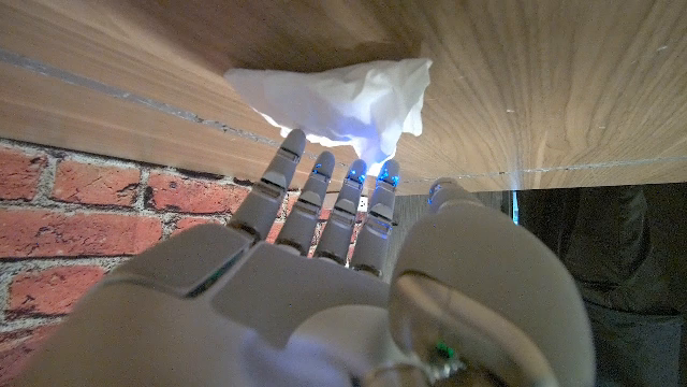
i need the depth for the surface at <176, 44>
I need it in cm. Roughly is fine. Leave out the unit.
12
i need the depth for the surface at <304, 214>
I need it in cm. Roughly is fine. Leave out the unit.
12
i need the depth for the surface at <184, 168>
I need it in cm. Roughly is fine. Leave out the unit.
43
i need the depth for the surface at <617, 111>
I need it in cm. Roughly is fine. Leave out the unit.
18
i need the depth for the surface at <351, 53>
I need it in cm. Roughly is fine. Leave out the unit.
12
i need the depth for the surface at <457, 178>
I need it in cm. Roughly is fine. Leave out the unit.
43
